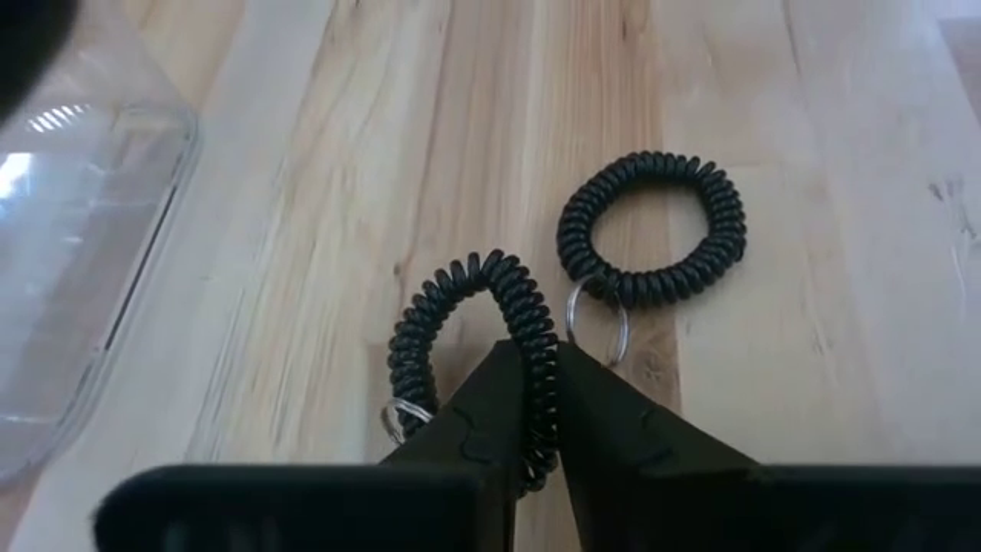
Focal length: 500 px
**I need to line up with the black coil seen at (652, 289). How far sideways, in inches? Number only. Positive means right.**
1.2

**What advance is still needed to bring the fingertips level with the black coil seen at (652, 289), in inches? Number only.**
0.9

